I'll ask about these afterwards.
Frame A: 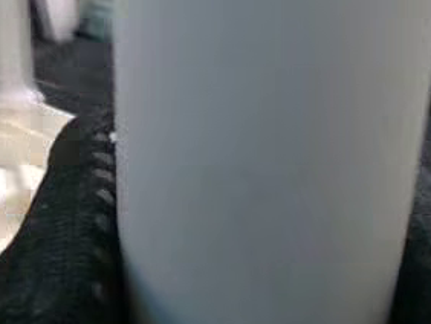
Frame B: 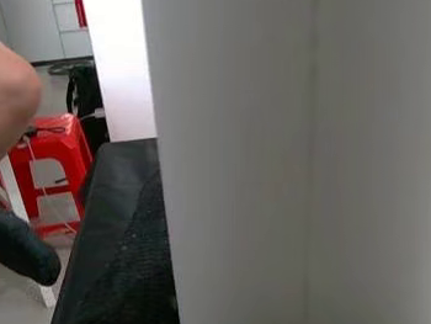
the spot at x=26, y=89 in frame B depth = 45 in
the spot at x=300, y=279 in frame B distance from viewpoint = 2 in
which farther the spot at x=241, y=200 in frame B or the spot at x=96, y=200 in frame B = the spot at x=96, y=200 in frame B
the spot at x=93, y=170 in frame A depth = 3 in
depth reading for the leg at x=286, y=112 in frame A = 2 in
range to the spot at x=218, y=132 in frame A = 2 in
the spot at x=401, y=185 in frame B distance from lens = 2 in
